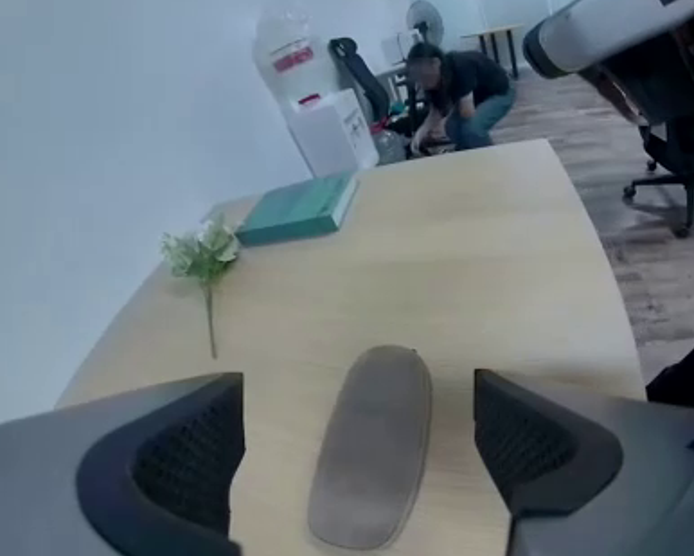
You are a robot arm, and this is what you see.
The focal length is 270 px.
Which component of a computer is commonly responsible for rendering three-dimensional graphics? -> The graphics processing unit (GPU).
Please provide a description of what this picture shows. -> A two-fingered gripper is positioned above a light wooden table holding a grey-brown elongated case-like object, an artificial-looking sprig of white flowers and a green book, while a person crouches in the background.
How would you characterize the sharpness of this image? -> The image is somewhat soft and lacks fine detail, particularly in the background.
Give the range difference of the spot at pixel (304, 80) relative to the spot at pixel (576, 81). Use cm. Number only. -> -120.2
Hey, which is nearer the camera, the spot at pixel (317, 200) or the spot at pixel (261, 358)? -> spot at pixel (261, 358)
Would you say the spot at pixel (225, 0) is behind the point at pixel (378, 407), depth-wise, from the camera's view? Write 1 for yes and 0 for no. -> 1
